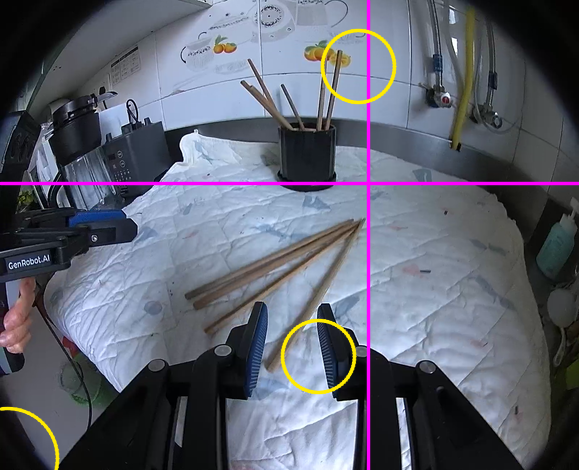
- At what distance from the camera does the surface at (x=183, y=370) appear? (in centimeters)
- Approximately 6.9 cm.
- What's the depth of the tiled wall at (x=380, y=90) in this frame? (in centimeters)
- Approximately 35.9 cm.
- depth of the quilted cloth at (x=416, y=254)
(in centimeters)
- Approximately 25.4 cm.
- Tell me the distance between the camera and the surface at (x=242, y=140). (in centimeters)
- Approximately 49.2 cm.
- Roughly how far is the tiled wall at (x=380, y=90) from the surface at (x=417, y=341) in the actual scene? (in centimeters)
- Approximately 47.5 cm.
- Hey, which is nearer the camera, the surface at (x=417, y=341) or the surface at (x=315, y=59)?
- The surface at (x=417, y=341).
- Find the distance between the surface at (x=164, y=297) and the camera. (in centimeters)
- Approximately 21.5 cm.
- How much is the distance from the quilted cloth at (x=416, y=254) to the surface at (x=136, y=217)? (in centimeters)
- Approximately 47.3 cm.
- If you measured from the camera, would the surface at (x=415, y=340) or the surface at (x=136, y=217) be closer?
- The surface at (x=415, y=340).
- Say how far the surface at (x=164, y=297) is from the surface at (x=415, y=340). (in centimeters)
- Approximately 25.9 cm.
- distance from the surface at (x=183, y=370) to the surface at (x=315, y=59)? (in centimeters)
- Approximately 54.5 cm.
